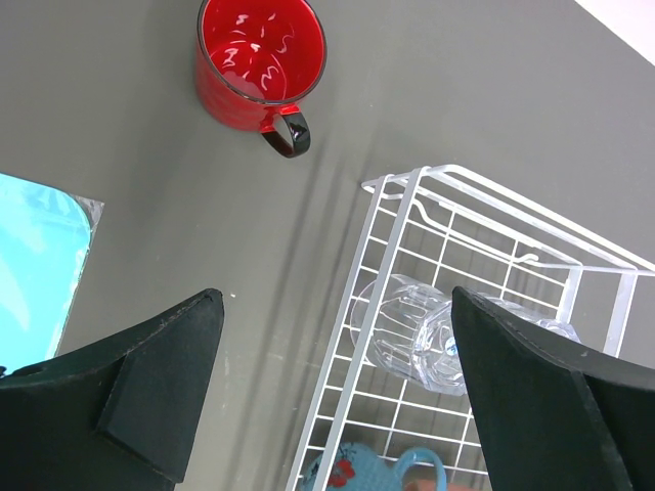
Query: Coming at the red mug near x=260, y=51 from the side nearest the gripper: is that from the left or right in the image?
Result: right
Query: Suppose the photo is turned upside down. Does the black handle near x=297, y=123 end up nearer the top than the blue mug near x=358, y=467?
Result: no
